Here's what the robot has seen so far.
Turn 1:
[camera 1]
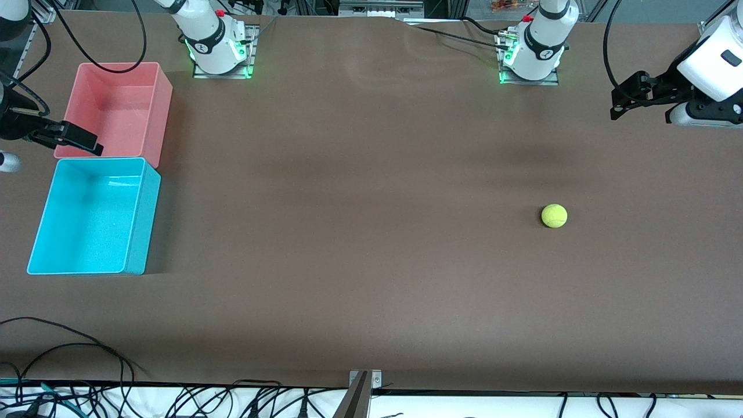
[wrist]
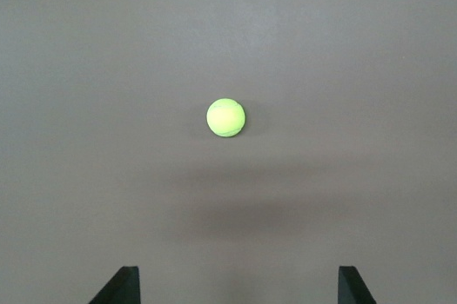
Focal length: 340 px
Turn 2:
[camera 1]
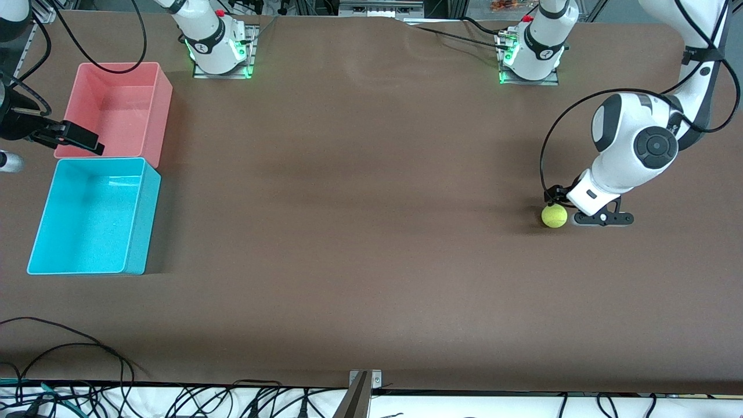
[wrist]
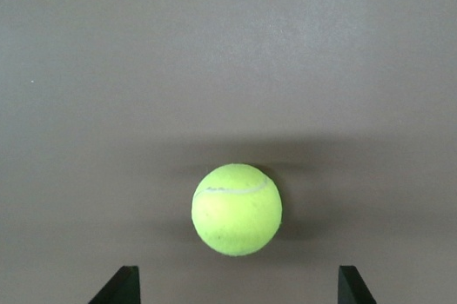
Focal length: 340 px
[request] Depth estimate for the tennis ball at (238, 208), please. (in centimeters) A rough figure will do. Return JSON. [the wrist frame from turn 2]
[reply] {"answer_cm": 24}
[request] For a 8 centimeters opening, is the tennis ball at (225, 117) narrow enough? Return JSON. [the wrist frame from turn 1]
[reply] {"answer": true}
